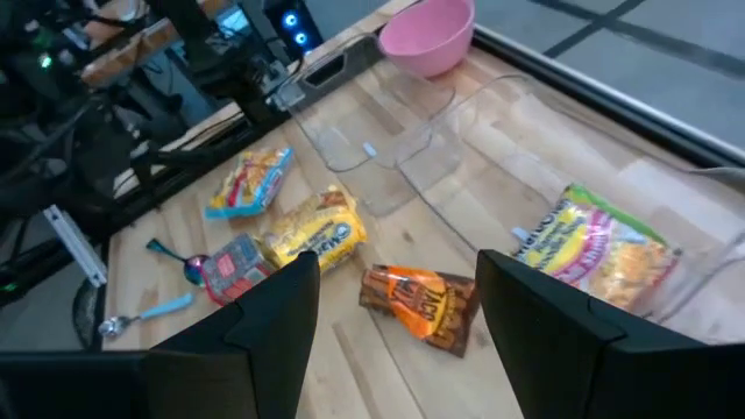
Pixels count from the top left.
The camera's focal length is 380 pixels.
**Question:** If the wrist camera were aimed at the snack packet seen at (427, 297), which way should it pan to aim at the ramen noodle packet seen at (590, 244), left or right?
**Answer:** right

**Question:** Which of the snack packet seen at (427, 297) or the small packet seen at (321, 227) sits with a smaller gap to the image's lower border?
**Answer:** the snack packet

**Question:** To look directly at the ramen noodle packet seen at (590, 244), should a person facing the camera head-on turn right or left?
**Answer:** left

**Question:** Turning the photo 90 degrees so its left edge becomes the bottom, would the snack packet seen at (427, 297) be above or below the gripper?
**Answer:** above

